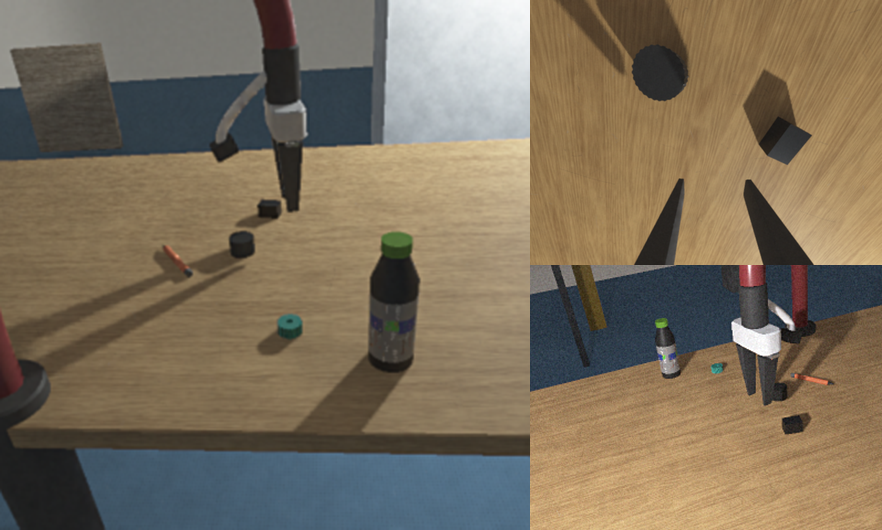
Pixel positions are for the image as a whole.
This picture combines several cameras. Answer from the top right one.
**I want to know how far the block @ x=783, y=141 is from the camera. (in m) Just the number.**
0.130

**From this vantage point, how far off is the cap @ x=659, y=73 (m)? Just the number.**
0.104

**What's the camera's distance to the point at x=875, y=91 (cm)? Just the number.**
13.7

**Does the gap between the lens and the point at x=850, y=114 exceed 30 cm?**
No

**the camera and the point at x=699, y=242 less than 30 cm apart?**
Yes

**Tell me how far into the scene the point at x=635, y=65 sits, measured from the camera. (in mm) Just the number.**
102

